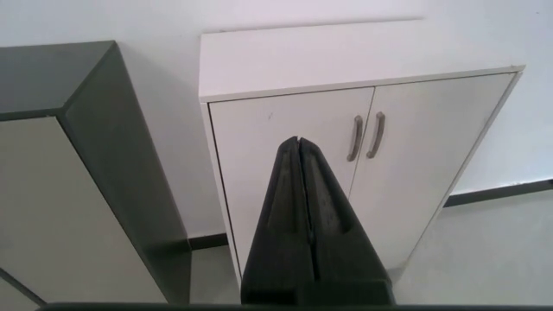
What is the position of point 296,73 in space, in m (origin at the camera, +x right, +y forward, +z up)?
(0.028, 0.381, 0.116)

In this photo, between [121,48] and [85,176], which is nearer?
[85,176]

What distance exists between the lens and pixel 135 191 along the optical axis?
527 mm

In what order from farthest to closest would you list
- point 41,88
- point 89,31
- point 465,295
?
point 465,295
point 89,31
point 41,88

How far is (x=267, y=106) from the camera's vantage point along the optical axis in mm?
360

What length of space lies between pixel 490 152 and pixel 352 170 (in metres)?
0.725

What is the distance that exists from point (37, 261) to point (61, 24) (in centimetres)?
40.6

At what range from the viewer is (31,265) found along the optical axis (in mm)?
493

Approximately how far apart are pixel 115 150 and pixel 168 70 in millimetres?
195

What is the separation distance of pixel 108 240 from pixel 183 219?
38.9cm

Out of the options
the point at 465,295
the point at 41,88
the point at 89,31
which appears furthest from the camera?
the point at 465,295

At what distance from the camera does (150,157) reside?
2.104ft

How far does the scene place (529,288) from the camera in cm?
87.9

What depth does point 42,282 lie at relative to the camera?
0.529 m

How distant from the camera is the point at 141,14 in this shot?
19.23 inches

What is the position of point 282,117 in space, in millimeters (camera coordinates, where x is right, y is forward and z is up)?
(9, 375, 57)

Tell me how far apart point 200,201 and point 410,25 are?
0.673 m

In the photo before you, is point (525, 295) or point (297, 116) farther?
point (525, 295)

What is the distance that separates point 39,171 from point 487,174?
1.243m

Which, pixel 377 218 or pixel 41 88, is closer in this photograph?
pixel 41 88

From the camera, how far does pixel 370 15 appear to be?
0.550 meters

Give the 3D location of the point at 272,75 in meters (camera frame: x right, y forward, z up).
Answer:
(-0.004, 0.377, 0.113)

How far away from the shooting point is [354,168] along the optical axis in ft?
1.577
